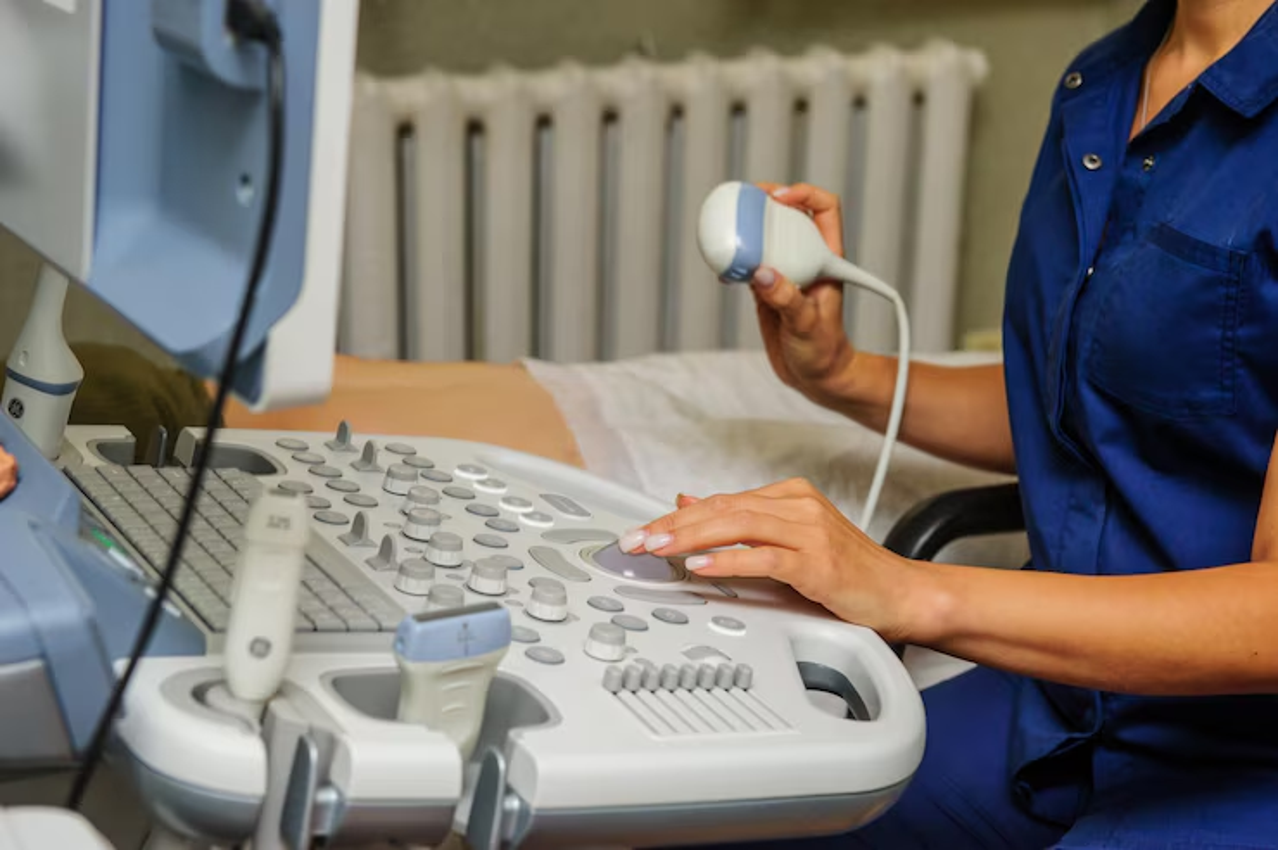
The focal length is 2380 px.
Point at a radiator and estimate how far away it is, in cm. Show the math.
Pixel: (629, 197)
Opposite edges: (349, 239), (966, 156)
Size in the image = √((966 − 349)² + (239 − 156)²) = 623 px
Physical size ≈ 78.6 cm
Depth = focal length × physical size / size in the image = 2380 × 78.6 / 623 = 300.3 cm
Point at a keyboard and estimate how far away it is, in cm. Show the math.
Pixel: (220, 548)
Opposite edges: (68, 472), (396, 624)
Size in the image = √((396 − 68)² + (624 − 472)²) = 362 px
Physical size ≈ 23.9 cm
Depth = focal length × physical size / size in the image = 2380 × 23.9 / 362 = 157.1 cm
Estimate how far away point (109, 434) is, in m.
1.743
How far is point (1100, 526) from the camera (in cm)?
187.1
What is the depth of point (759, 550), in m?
1.638
